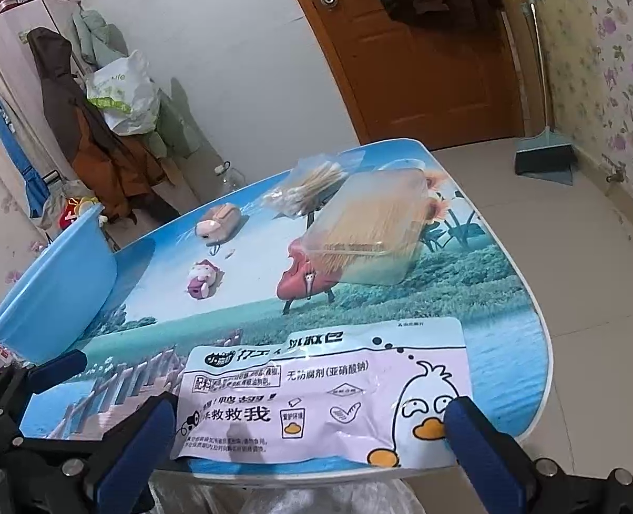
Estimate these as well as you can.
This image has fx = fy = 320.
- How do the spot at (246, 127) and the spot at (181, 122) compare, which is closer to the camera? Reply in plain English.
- In the comparison between the spot at (246, 127) and the spot at (181, 122), the closer to the camera is the spot at (181, 122).
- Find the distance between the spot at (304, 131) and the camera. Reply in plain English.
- From the look of it, the spot at (304, 131) is 1.60 meters from the camera.
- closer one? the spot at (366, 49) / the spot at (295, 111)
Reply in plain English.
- Of the spot at (366, 49) and the spot at (295, 111), the shallower in depth is the spot at (366, 49).
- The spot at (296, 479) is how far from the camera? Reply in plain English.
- The depth at the spot at (296, 479) is 0.11 meters.
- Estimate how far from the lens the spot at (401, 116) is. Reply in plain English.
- The spot at (401, 116) lies at roughly 1.48 meters from the camera.
